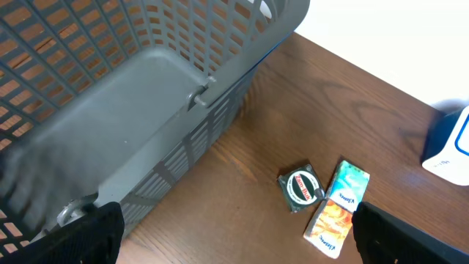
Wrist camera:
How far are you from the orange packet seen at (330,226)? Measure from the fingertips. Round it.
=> 34 cm.
